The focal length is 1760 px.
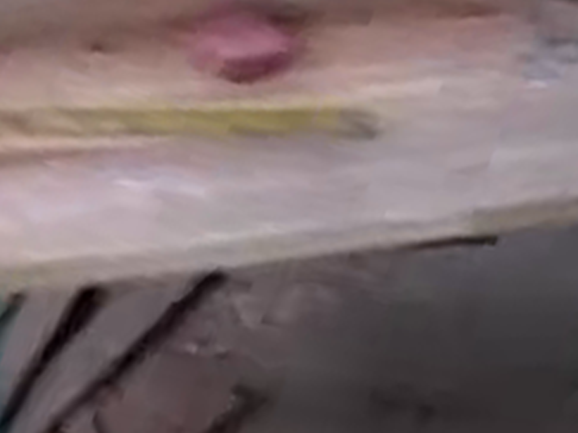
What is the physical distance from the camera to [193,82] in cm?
100.2

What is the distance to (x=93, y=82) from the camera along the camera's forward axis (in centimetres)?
99.2

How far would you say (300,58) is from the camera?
3.429 ft

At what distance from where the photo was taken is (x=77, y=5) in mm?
1036

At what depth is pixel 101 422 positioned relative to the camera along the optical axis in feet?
7.19

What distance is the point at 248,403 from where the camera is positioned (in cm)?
226.2

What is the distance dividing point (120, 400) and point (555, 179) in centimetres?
132.1

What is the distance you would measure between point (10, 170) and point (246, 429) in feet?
4.30

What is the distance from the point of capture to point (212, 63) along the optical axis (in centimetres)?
102.2

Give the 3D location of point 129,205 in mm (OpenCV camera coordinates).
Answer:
(-83, -5, 912)

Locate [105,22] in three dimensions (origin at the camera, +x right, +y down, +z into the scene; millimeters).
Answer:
(-109, -116, 1040)

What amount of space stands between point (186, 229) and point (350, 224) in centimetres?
8.7

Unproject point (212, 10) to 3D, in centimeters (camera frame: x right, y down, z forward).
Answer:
(-4.6, -12.5, 106.4)

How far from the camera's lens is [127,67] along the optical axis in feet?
3.30

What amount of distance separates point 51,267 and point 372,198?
0.18 meters

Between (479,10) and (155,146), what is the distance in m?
0.27

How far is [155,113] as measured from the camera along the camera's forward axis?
97.4 centimetres
